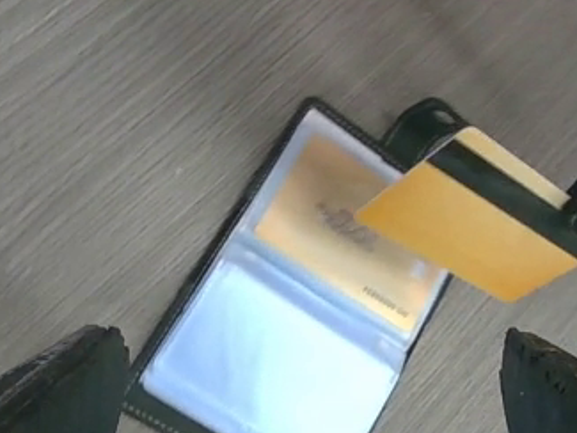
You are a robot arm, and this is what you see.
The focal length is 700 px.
**Now find how far the surface at (23,157) is from the surface at (485,78).**
That's roughly 21.8cm.

**Quick one: depth of the surface at (442,430)?**
I'd estimate 31.6cm.

**How much distance lies between the surface at (423,66) and the surface at (402,362), point to point?**
Straight line: 14.2cm.

**how far is it the surface at (442,430) to the surface at (203,70)**
Best guess: 19.5cm.

